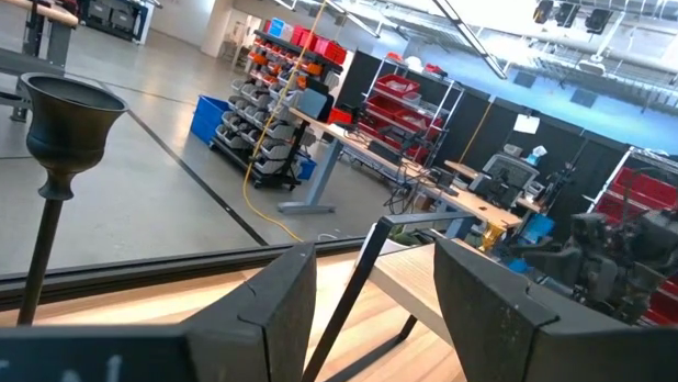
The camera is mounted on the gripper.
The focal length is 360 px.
The nearby black holder at pixel (57, 159) is at a depth of 0.13 metres.
Pixel (287, 111) is at a depth of 2.96 metres.
Pixel (406, 64) is at a depth of 5.34 metres.
